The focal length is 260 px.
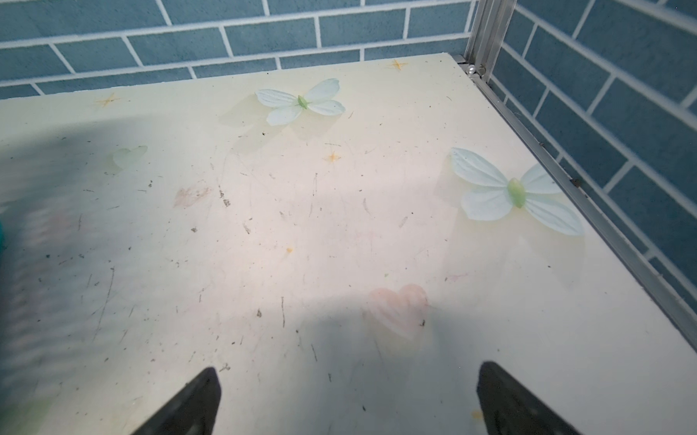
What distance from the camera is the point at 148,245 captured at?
197 mm

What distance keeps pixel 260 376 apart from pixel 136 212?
6.88 inches

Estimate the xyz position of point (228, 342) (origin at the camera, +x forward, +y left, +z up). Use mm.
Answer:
(154, 73, -71)

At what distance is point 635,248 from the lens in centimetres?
23.9

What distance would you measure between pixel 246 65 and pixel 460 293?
0.396 metres

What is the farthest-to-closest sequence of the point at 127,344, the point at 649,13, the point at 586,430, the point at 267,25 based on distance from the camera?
1. the point at 267,25
2. the point at 649,13
3. the point at 127,344
4. the point at 586,430

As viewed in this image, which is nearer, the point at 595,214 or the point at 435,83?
the point at 595,214

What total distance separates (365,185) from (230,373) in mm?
160

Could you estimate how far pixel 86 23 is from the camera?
32.8 centimetres

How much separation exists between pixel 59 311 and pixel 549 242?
34.1cm

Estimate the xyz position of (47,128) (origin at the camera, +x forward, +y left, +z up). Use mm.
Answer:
(302, 350, 97)

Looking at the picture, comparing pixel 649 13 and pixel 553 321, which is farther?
pixel 649 13

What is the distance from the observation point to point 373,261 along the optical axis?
18.4 cm

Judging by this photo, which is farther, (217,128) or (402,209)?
(217,128)

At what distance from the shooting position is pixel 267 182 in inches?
9.24

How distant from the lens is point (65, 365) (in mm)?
148

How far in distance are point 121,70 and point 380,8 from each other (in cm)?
36.8

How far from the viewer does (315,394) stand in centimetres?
13.7

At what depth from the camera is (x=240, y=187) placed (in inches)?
9.14

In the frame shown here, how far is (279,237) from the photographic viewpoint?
0.653ft

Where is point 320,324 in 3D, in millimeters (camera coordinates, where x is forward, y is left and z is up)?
(159, 17, -63)

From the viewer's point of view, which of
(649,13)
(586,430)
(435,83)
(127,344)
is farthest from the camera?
(435,83)

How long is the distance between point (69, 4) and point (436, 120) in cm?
44.8
